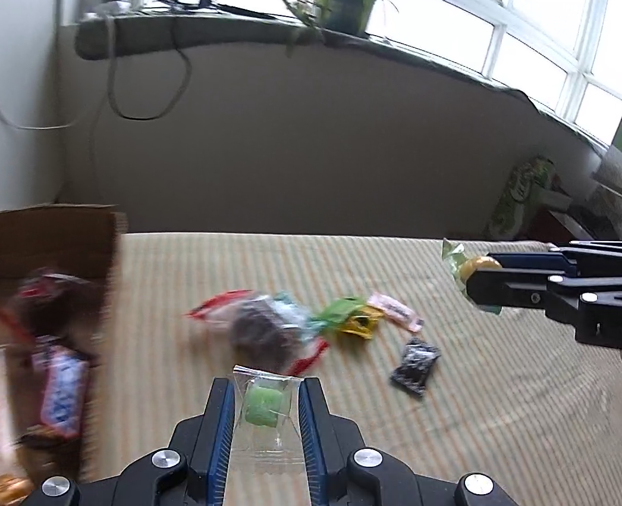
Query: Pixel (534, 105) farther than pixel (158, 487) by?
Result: 0.727 meters.
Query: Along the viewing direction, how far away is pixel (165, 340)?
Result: 0.229 meters.
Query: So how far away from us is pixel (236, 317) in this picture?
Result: 0.234 meters.
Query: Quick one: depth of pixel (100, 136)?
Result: 0.572 meters.
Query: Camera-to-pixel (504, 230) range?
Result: 0.961 meters.
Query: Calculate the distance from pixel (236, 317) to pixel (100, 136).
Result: 0.544 meters.
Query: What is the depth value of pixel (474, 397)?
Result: 0.248 meters.
